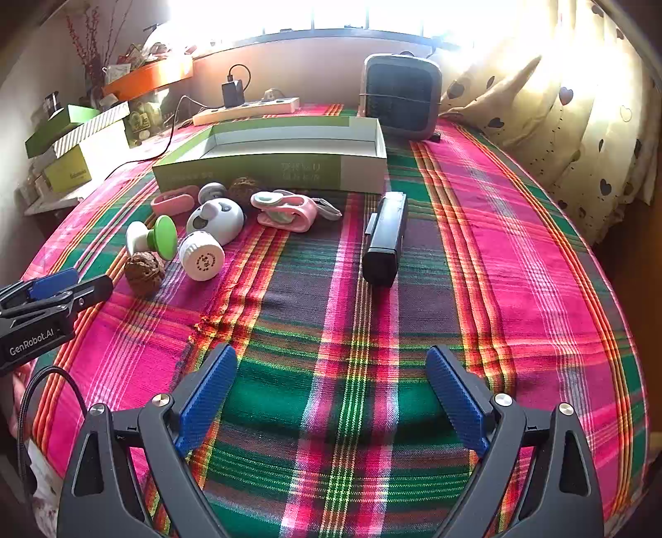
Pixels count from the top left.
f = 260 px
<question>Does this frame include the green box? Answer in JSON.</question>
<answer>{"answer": true}</answer>
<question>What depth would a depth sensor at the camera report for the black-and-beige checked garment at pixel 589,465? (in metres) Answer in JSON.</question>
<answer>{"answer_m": null}</answer>
